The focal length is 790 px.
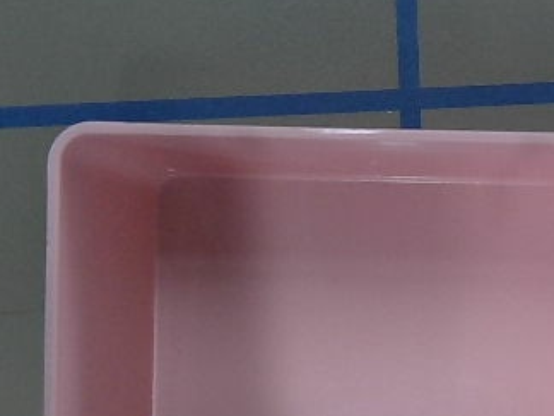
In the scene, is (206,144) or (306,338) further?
(306,338)

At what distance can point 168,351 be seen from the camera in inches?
15.32

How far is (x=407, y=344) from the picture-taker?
375 mm

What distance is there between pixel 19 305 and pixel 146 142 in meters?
0.142

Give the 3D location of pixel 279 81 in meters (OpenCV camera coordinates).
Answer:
(0.002, -0.061, 0.389)

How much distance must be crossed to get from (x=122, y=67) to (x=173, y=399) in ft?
0.531

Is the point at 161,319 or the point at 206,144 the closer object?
the point at 206,144

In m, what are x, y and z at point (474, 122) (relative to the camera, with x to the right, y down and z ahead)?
(0.095, -0.042, 0.377)

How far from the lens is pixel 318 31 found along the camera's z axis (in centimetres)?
38.7

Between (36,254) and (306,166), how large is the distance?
5.61 inches

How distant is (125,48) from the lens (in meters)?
0.399

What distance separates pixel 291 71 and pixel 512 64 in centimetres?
10.7

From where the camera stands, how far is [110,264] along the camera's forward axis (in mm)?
339

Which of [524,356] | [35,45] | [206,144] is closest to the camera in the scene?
[206,144]

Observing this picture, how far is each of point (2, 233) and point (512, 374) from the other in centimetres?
25.6

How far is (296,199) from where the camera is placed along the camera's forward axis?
38.3cm

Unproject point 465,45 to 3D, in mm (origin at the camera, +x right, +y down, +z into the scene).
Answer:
(91, -79, 378)

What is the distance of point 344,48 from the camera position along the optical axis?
1.265 ft

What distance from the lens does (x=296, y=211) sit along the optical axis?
1.257ft

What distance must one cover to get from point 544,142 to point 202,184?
0.175 metres

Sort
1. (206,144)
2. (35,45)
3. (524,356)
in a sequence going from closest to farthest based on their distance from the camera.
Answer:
(206,144), (524,356), (35,45)

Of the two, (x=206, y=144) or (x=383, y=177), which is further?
(x=383, y=177)

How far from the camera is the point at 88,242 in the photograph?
0.316 meters
